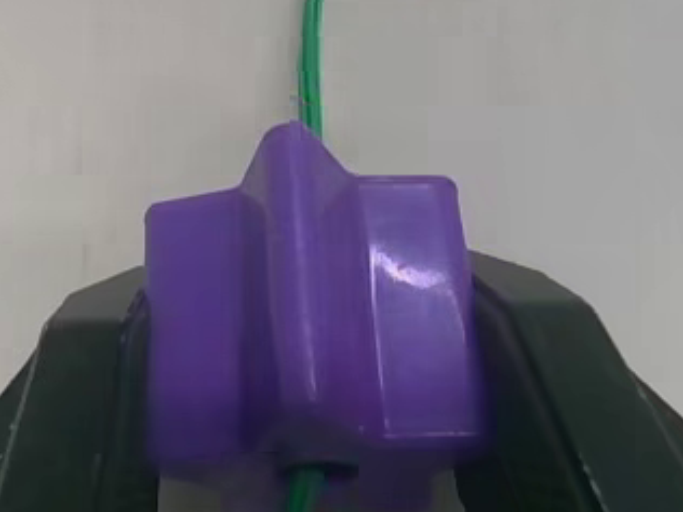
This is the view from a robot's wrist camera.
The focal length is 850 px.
**Question:** Distance of the purple block located at [310, 338] from camera < 55 millimetres? (Y/N)
**Answer:** N

**Question:** What distance separates point [461, 303] from the purple block located at [310, 338]? [mm]
**Answer:** 16

**Question:** distance from point [11, 81] to point [489, 81]? [mm]
**Answer:** 68

**Question:** Could you estimate how far point [11, 81] is from the camera? [mm]
**Answer:** 117

